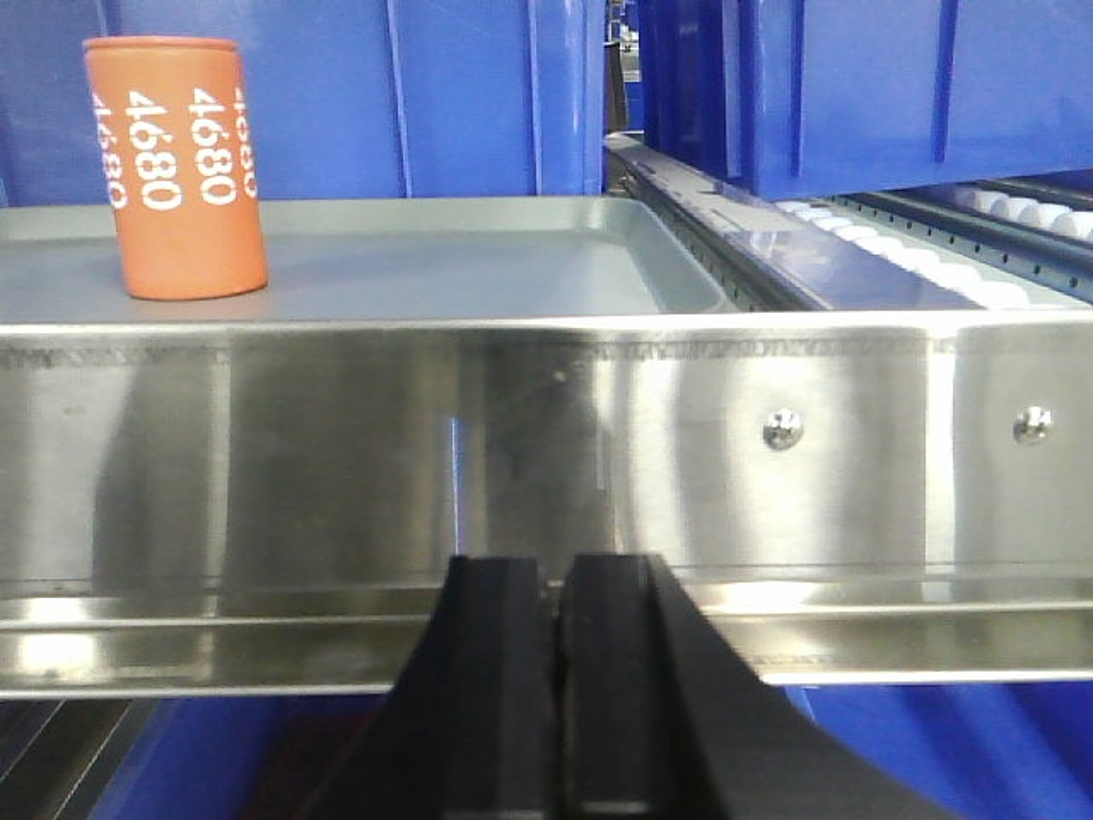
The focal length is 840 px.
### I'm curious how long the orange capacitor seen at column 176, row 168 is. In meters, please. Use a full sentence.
Along its longest axis, the orange capacitor seen at column 176, row 168 measures 0.083 m.

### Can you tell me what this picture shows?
A robot gripper faces a shiny metal ledge, behind which an orange cylinder stands on a grey tray, with blue plastic bins and roller tracks in the background.

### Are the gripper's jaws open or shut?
Shut, or very nearly so

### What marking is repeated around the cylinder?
The number 4680 in white

